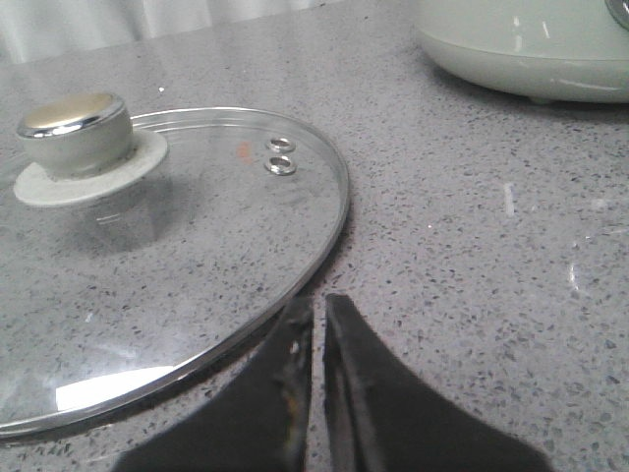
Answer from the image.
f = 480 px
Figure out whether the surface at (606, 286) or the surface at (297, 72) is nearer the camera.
The surface at (606, 286).

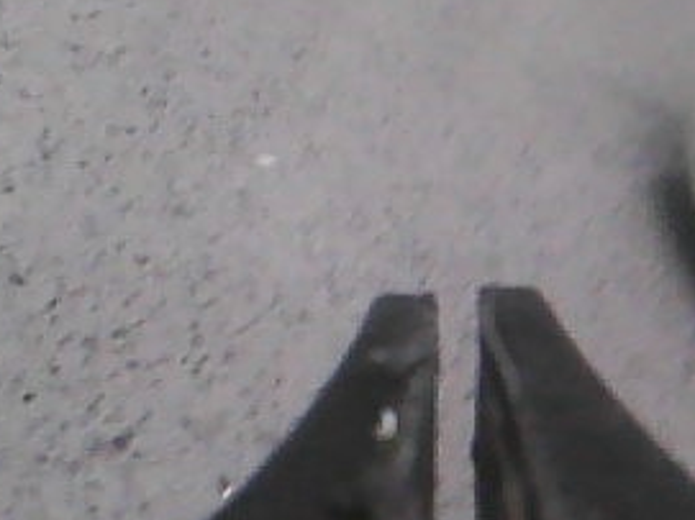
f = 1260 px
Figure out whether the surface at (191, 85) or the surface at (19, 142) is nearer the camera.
The surface at (19, 142).

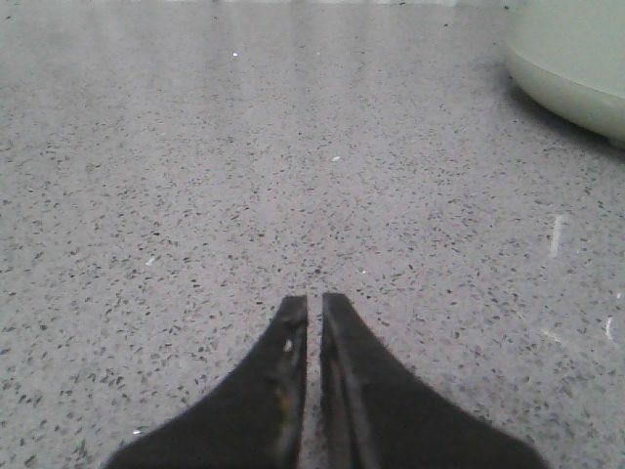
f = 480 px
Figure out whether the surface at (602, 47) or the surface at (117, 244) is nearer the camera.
The surface at (117, 244).

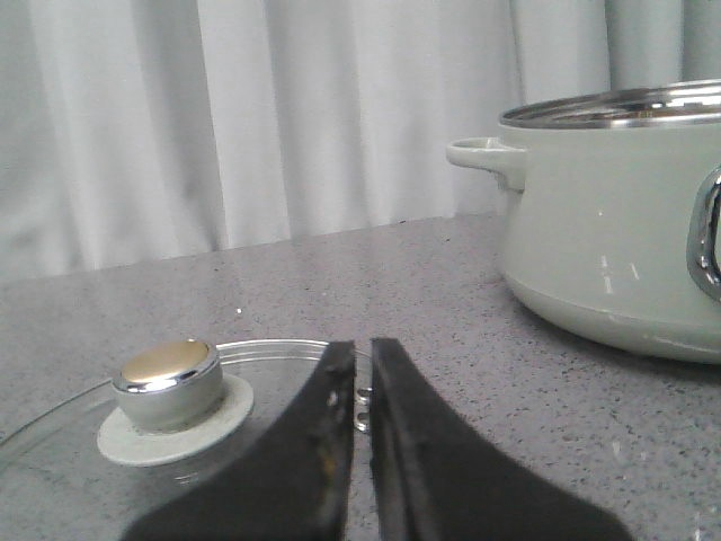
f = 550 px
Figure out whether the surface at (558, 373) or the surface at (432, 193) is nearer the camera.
The surface at (558, 373).

